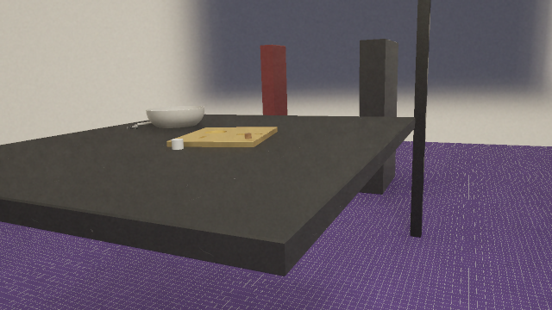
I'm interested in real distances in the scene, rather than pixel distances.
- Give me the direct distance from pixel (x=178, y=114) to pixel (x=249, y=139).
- About 12.2 in
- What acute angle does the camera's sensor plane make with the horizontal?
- About 79 deg
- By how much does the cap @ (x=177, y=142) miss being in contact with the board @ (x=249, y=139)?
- About 0.4 in
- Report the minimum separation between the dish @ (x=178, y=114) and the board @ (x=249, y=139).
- About 3.8 in
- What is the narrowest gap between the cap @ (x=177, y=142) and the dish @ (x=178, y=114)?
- About 10.5 in
